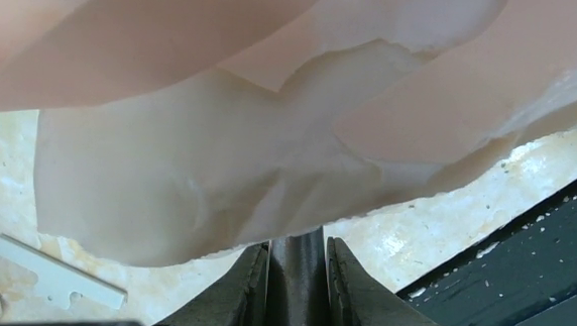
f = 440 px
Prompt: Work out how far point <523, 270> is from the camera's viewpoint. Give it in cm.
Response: 29.3 cm

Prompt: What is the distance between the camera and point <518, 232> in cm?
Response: 28.4 cm

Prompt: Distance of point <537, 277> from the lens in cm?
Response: 29.1 cm

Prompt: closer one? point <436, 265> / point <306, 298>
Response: point <306, 298>

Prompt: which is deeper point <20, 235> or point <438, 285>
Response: point <20, 235>

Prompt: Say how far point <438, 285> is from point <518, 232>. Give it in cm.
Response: 7.1 cm

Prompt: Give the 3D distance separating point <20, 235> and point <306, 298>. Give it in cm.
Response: 43.9 cm

